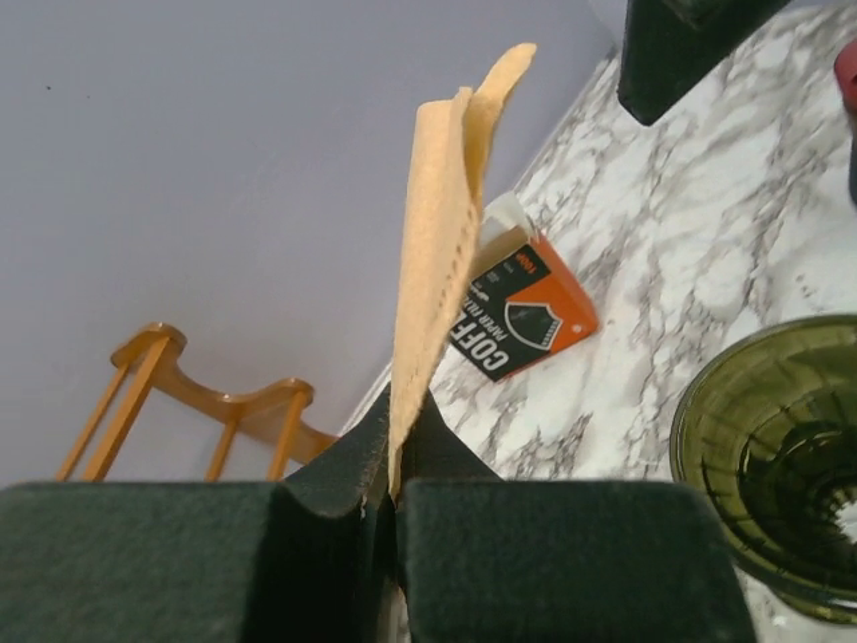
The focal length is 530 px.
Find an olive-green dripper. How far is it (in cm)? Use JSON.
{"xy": [763, 438], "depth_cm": 22.2}
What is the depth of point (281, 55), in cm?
59.7
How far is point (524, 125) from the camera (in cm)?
80.9
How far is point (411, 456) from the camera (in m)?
0.09
